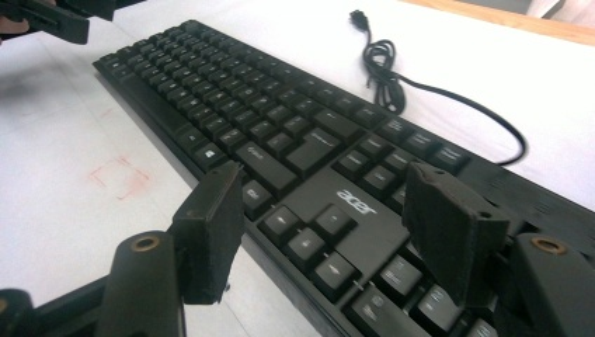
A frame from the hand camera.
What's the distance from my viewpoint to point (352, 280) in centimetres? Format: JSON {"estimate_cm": 13.8}
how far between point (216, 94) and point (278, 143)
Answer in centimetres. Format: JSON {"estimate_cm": 8.4}
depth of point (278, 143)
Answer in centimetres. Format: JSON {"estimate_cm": 19.8}
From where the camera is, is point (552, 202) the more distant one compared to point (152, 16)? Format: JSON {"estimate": false}
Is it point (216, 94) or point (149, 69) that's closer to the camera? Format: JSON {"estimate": "point (216, 94)"}
